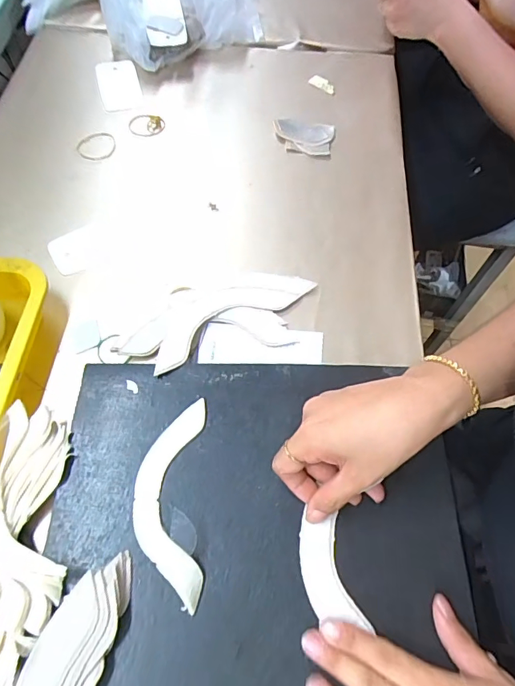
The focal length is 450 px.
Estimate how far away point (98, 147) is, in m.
0.545
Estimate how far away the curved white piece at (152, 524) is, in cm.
33.0
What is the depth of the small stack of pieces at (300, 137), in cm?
56.3
